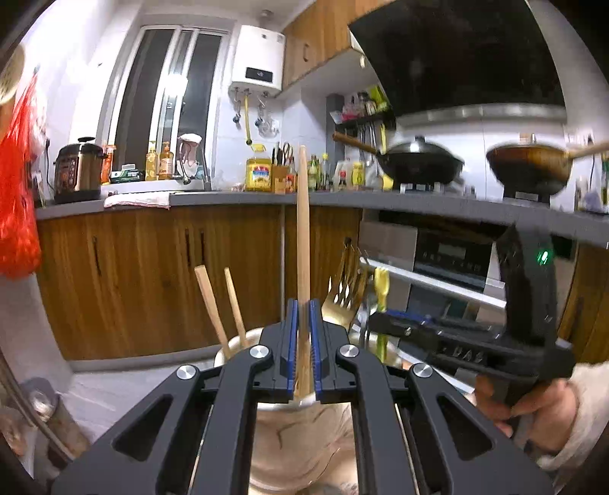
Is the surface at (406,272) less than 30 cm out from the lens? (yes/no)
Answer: no
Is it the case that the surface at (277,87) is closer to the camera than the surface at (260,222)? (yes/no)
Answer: no
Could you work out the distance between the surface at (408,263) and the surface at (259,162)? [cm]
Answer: 111.0 cm
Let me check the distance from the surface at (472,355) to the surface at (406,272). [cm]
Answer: 43.8 cm
